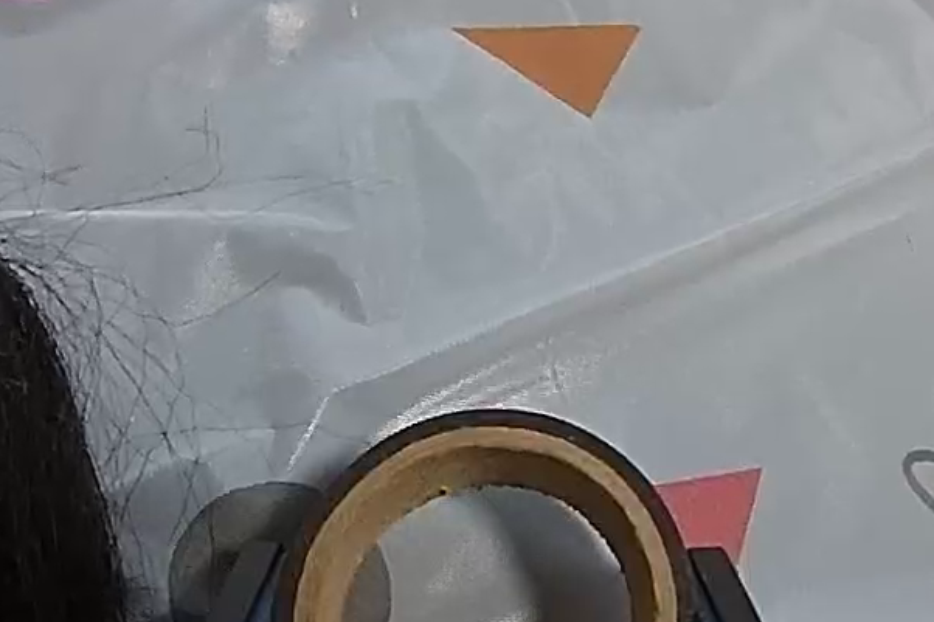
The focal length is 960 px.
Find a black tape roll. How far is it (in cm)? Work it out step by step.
Location: (455, 452)
Edges: (278, 616), (688, 616)
Apparent size = 688 - 278 = 410 px
Physical size: about 4.6 cm
Depth = focal length * physical size / apparent size = 960 * 4.6 / 410 = 10.8 cm
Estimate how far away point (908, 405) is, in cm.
15.4
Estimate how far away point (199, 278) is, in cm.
14.0
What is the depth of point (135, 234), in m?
0.141
